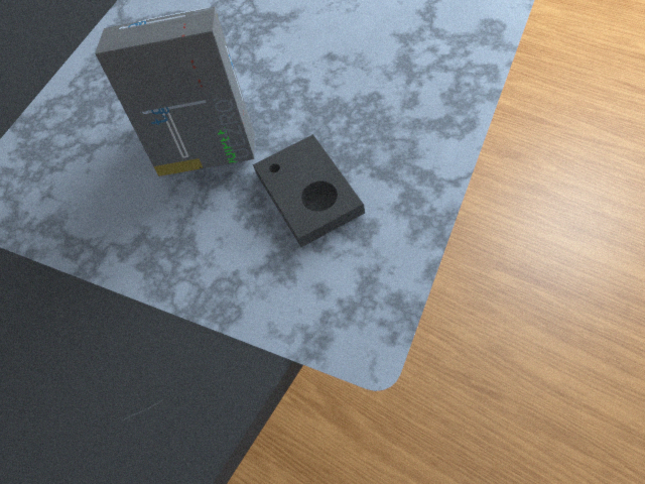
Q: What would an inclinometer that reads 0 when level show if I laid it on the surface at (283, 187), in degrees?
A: 0 degrees
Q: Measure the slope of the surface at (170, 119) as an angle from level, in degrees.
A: 79 degrees
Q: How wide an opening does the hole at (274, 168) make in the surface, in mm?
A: 9 mm
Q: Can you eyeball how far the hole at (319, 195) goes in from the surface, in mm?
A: 12 mm
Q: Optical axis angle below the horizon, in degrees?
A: 59 degrees
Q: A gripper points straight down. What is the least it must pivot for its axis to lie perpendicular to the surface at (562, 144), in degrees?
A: 0 degrees
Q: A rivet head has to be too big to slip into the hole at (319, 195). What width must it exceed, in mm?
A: 28 mm
